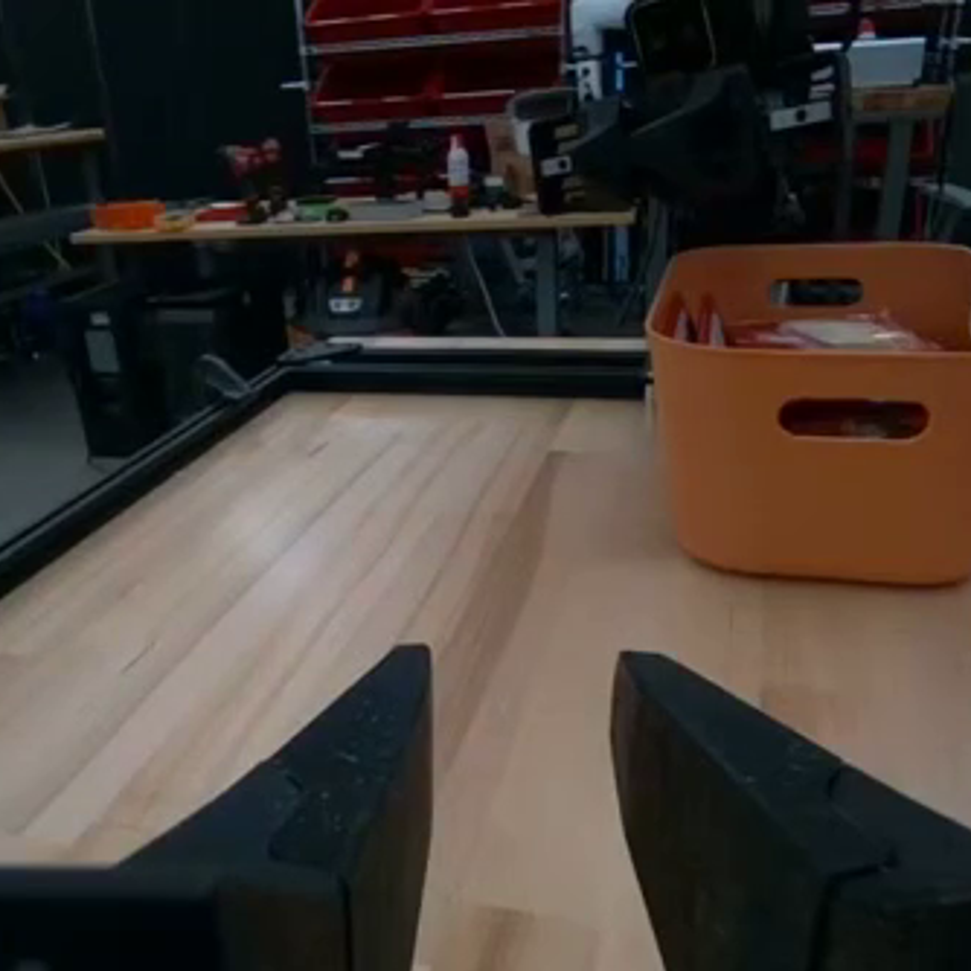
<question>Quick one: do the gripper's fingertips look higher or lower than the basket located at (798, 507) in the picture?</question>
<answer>lower</answer>
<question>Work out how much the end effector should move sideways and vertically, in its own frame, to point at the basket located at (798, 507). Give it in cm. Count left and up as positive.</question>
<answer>(-15.0, -8.4)</answer>
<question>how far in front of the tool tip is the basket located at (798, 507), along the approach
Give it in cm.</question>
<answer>32.0</answer>
